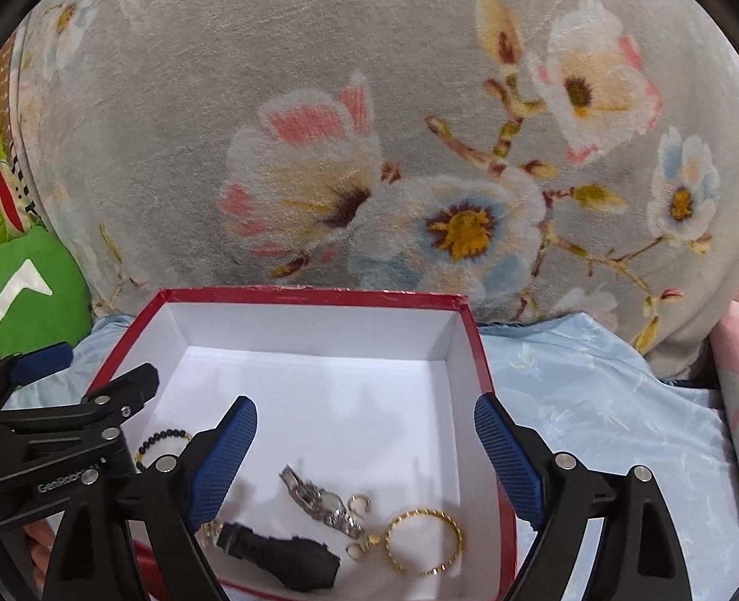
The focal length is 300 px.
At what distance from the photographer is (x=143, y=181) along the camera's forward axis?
272 mm

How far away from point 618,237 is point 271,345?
42.5 cm

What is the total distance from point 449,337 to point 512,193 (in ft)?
0.515

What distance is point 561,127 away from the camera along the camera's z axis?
21.2 cm

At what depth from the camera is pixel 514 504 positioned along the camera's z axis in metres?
0.069

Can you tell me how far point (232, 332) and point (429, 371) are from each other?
8.63 inches

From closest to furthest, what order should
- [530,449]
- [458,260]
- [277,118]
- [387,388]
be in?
[530,449] < [277,118] < [387,388] < [458,260]

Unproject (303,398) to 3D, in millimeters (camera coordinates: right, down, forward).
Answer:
(-65, 96, 286)

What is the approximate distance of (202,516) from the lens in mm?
58

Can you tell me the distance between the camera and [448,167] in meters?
0.260

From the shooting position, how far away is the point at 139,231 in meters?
0.317

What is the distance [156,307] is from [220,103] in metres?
0.223

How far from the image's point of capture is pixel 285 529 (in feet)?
0.597

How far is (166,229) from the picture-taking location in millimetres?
318

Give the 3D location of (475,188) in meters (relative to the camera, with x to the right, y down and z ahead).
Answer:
(0.100, -0.107, 0.266)

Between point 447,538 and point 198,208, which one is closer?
point 447,538

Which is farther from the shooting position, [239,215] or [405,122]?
[239,215]

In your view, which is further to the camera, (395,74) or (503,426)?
(395,74)

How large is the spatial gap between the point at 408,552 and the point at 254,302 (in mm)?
262

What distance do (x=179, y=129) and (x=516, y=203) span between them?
0.350 m

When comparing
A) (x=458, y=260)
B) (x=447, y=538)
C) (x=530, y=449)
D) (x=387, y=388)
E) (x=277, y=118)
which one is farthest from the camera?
(x=458, y=260)

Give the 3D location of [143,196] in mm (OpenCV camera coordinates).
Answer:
(-276, -133, 285)

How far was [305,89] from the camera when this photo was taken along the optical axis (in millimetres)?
214
